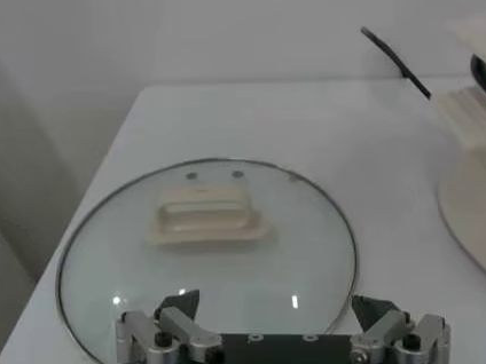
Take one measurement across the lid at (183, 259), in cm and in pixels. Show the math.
True size ≈ 27.9 cm
Opposite edges: (57, 282), (350, 230)
Size in the image = √((350 − 57)² + (282 − 230)²) = 298 px
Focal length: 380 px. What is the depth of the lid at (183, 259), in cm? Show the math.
Depth = focal length × true size / size in the image = 380 × 27.9 / 298 = 35.6 cm
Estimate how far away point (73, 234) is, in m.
0.376
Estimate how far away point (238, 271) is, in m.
0.340
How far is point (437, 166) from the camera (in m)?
0.449
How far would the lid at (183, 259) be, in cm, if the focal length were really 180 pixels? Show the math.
Depth = focal length × true size / size in the image = 180 × 27.9 / 298 = 16.9 cm
